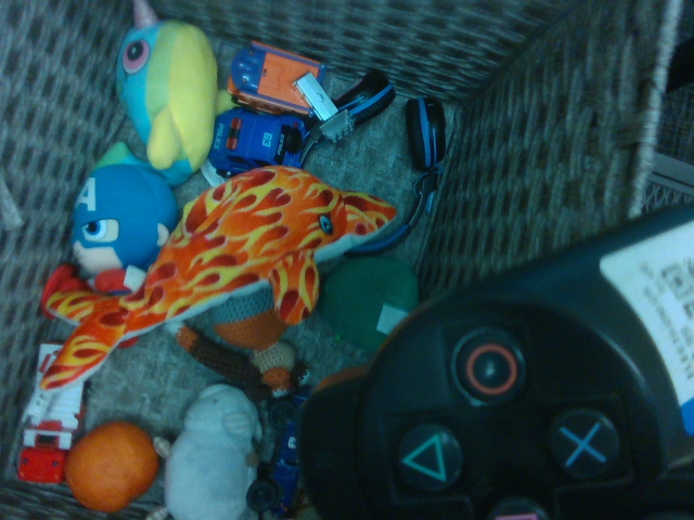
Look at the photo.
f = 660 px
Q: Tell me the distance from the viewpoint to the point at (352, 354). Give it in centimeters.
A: 56.4
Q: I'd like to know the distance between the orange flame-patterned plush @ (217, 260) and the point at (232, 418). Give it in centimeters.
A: 13.3
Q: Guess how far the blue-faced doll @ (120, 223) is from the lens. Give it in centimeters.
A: 48.0
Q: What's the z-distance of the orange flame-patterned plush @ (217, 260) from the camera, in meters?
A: 0.468
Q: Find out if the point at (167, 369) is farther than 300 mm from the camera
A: yes
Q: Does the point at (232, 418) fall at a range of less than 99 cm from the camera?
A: yes
